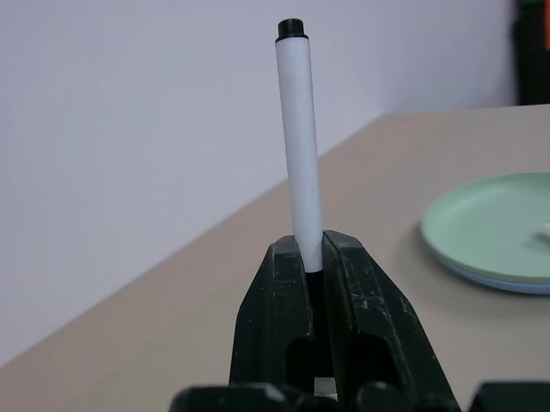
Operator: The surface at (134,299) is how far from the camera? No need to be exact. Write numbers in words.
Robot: five hundred five millimetres
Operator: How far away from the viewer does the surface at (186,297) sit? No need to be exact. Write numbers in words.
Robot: four hundred sixty-two millimetres
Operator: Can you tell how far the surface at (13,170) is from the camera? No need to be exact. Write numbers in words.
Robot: four hundred forty-four millimetres
